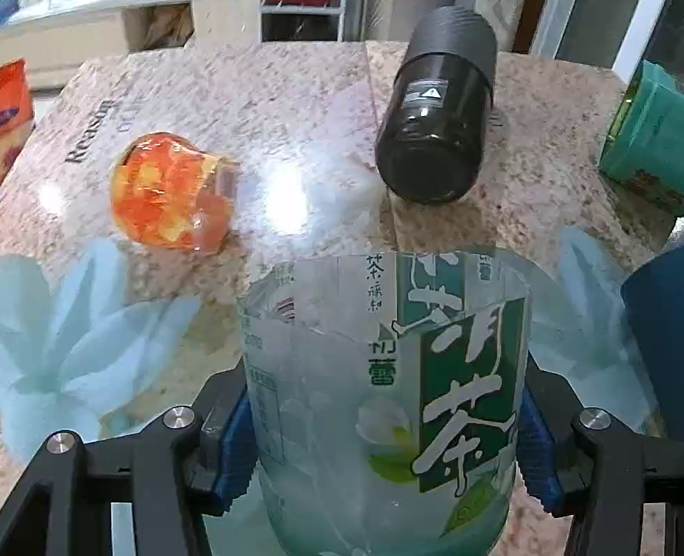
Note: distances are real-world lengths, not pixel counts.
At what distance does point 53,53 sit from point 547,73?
6.526 feet

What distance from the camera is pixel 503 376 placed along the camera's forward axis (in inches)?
2.64

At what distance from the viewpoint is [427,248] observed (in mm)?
255

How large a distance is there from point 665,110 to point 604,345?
0.173 meters

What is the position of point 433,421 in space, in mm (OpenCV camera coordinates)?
(13, 22, 62)

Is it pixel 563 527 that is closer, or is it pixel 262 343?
pixel 262 343

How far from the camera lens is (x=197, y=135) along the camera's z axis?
0.308 metres

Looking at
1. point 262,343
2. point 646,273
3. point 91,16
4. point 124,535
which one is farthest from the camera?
point 91,16

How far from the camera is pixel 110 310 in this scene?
0.223 metres

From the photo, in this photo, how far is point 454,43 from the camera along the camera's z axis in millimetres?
264

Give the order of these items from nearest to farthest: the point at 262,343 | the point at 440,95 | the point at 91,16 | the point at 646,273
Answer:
the point at 262,343 → the point at 646,273 → the point at 440,95 → the point at 91,16

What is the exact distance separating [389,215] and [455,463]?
0.702 ft

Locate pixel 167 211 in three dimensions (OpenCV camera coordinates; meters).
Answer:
(-0.087, -0.031, 0.200)

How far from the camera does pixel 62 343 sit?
20.9 cm

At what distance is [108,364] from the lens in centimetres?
20.6

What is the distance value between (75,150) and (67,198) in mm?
57

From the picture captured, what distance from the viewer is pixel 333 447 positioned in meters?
0.067

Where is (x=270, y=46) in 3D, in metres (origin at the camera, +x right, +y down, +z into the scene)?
(-0.079, -0.232, 0.391)

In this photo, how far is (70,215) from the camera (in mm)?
260

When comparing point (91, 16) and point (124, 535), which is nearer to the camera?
point (124, 535)

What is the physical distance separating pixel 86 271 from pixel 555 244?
0.301 meters

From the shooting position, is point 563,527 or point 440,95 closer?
point 563,527

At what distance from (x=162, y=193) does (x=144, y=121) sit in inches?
6.61
